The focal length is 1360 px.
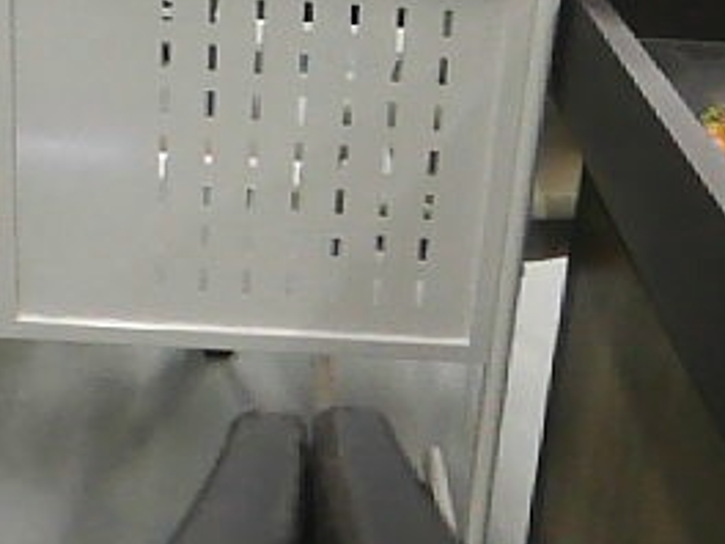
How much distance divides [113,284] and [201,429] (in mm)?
612

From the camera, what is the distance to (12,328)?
121.9cm

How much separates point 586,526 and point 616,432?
4.84 inches

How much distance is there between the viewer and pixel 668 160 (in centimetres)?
82.4

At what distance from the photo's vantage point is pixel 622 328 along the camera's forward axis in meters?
1.080

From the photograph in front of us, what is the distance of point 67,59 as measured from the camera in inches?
44.15

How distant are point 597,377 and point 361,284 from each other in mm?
224

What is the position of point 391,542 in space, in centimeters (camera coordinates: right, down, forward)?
(0.2, 1.8, 9.4)

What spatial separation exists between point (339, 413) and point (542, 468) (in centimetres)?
124.6

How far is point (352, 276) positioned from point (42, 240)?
278mm

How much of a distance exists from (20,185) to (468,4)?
0.417 meters

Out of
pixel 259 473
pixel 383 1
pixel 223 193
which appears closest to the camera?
pixel 259 473

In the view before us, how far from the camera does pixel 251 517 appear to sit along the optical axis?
9.7cm

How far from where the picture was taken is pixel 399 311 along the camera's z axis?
1241 mm

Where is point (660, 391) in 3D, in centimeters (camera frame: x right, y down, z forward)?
(21.0, 8.4, 98.3)

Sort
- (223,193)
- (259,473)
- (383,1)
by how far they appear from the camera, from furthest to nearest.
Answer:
(223,193)
(383,1)
(259,473)

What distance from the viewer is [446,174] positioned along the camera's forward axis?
3.873 feet

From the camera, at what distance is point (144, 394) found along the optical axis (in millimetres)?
1869

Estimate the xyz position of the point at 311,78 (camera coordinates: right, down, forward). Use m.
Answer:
(-0.043, -0.163, 1.136)

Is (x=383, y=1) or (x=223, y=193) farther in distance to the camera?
(x=223, y=193)

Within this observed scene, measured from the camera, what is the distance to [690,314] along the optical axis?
77.2 centimetres
